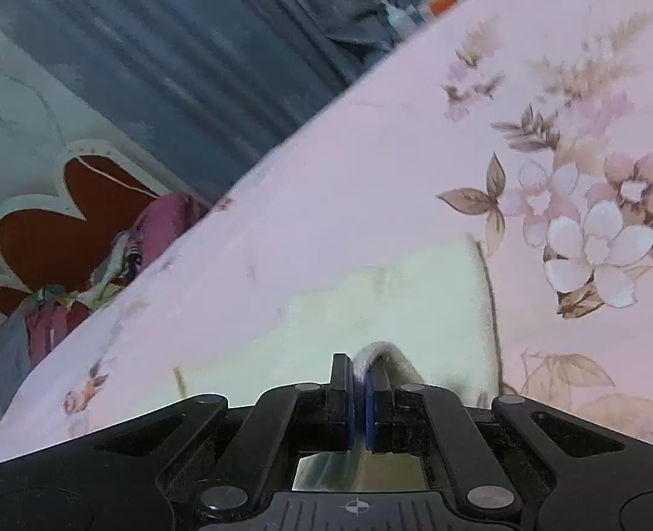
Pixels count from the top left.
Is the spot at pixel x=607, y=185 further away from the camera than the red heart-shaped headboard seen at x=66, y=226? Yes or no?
no
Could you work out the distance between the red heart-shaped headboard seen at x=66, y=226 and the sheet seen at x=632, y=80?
203.4 cm
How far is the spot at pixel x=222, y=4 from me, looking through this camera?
120.7 cm
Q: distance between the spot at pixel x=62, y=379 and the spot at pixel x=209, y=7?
114.6 cm
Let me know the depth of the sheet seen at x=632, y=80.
20.9 cm
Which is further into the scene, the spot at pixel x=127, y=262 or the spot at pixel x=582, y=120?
the spot at pixel x=127, y=262
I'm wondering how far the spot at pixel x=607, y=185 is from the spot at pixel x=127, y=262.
164.3 cm
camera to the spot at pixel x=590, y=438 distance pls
6.8 cm
